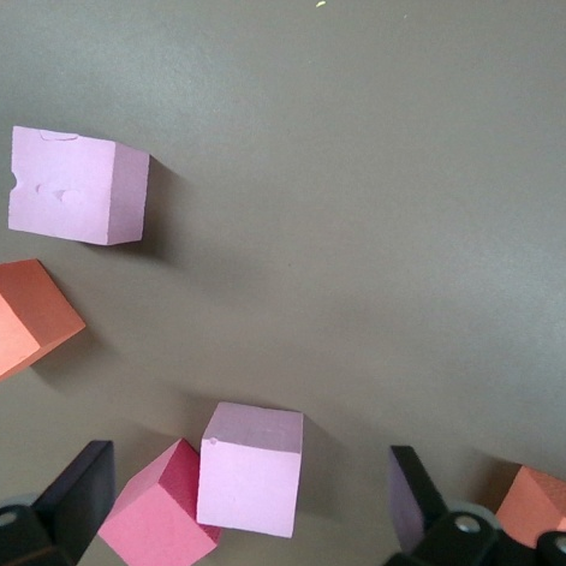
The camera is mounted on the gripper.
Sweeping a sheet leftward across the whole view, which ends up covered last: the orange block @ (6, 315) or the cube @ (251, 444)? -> the orange block
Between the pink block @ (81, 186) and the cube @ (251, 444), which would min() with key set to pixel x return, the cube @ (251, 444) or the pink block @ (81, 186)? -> the pink block
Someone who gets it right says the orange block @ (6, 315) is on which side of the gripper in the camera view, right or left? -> left
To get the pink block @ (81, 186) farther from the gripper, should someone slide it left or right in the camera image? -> left
